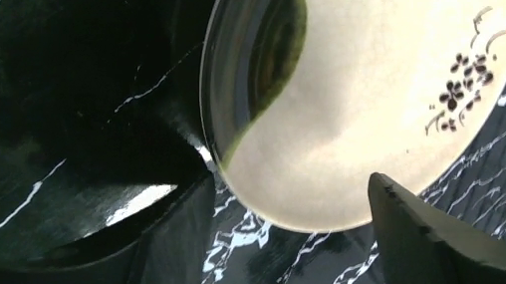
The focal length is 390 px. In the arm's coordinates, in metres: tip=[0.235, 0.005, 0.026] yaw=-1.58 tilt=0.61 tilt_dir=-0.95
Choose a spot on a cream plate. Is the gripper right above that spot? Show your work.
Cream plate: at (368, 22)
Spot straight below the gripper: (281, 169)
Offset right in the picture ≈ 0.040 m
Offset up in the picture ≈ 0.054 m
Picture right, in the arm's axes = (cos(yaw), sin(yaw)) = (cos(-1.58), sin(-1.58)) = (-0.009, -1.000)
Picture up, in the arm's axes = (-sin(yaw), cos(yaw)) = (1.000, -0.009)
Move = offset right × picture right + offset up × picture up = 0.040 × (-0.009, -1.000) + 0.054 × (1.000, -0.009) = (0.054, -0.040) m
Target = tip + move = (0.235, 0.005) + (0.054, -0.040) = (0.289, -0.035) m
Length of the move = √(0.054² + (-0.040)²) = 0.067 m
Lined up (within 0.02 m)? 0.067 ≥ 0.02, so no
